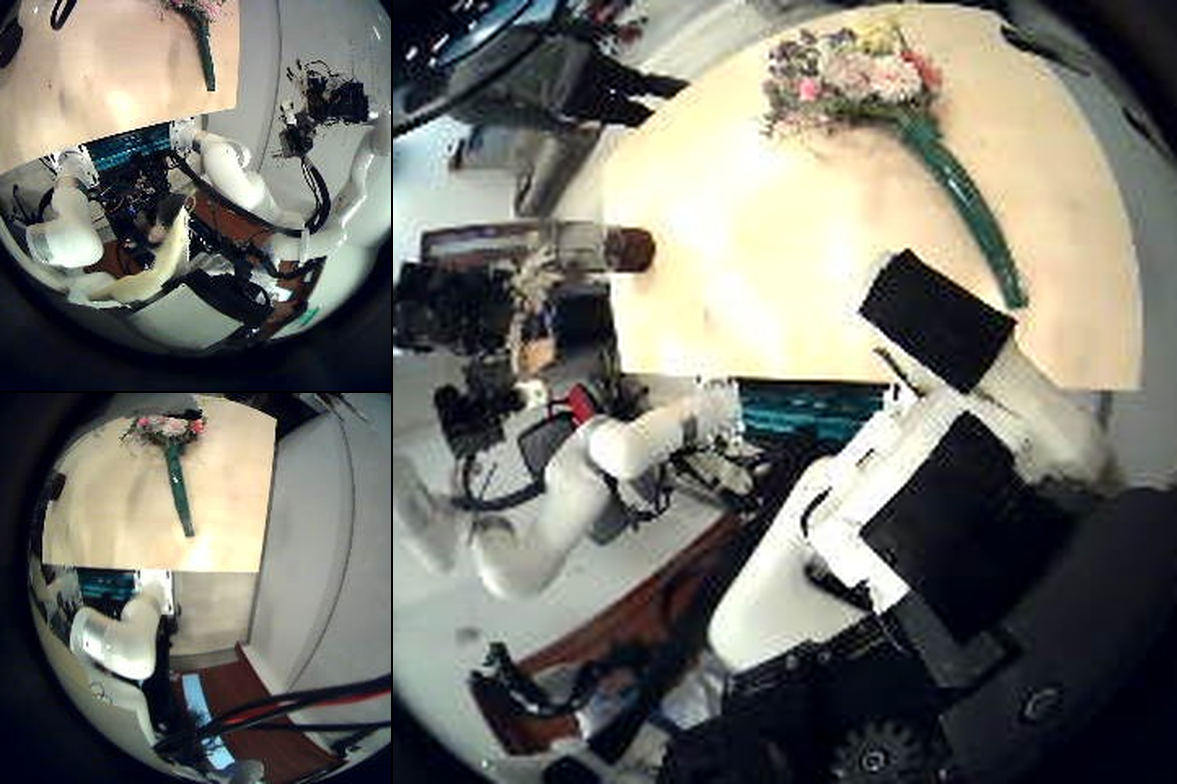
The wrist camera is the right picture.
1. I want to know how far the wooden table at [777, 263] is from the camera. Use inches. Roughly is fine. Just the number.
16
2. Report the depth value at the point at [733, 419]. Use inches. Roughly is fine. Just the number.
24
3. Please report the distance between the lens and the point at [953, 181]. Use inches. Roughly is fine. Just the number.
9
